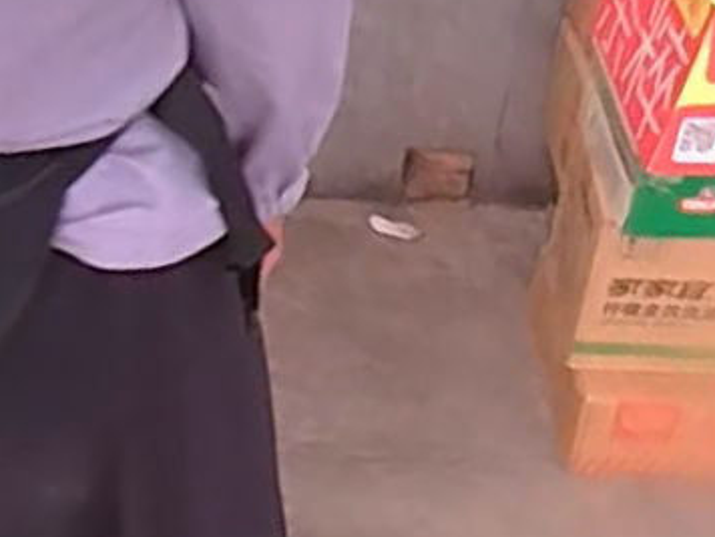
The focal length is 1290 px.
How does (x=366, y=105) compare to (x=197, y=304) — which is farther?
(x=366, y=105)

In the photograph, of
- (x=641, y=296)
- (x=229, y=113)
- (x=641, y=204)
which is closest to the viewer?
(x=229, y=113)

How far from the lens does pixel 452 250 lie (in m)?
2.011

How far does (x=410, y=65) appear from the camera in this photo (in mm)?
1938

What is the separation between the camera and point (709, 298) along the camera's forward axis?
1.602 m

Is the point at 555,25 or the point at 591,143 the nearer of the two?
the point at 591,143

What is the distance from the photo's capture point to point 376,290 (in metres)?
2.050

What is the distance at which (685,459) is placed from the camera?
5.458ft

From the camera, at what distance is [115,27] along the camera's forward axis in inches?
23.33

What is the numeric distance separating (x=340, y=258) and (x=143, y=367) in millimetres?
1396

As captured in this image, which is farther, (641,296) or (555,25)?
(555,25)

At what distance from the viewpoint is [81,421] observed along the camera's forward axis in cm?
69.6

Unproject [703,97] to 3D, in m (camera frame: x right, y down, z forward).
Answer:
(0.356, -0.176, 1.326)

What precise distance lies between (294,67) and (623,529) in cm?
113.8

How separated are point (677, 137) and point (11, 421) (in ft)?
2.932

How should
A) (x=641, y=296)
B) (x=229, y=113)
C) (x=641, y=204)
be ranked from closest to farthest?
(x=229, y=113) → (x=641, y=204) → (x=641, y=296)

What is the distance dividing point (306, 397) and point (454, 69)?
1.835ft

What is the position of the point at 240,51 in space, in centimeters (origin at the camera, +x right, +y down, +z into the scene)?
(-6.0, -11.2, 65.8)

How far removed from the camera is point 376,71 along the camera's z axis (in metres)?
1.953

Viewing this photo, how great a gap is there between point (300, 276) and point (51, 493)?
4.551 feet

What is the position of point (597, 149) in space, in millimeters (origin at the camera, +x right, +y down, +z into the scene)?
(296, -147, 1592)

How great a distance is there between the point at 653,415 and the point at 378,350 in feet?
1.677

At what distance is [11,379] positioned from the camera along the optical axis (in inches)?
25.31
